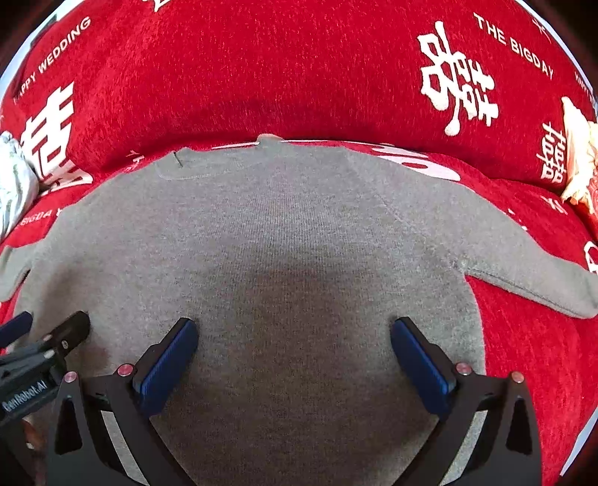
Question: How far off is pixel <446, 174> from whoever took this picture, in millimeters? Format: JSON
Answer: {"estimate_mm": 256}

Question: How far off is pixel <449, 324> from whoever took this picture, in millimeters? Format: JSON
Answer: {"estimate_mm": 99}

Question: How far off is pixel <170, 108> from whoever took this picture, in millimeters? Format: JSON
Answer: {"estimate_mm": 249}

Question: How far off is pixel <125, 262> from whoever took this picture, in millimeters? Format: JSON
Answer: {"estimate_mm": 140}

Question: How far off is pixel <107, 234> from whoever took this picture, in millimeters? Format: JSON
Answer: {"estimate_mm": 164}

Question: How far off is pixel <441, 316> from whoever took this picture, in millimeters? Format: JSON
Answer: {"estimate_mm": 103}

